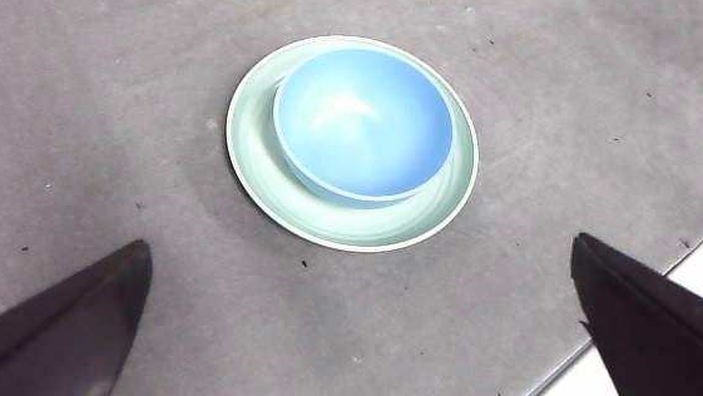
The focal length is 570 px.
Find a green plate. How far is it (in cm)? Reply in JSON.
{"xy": [331, 224], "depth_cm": 41.8}
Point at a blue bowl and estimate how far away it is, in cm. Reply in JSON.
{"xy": [361, 118], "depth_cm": 47.5}
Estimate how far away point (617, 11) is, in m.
0.64
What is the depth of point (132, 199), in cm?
40.4
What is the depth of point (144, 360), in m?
0.35
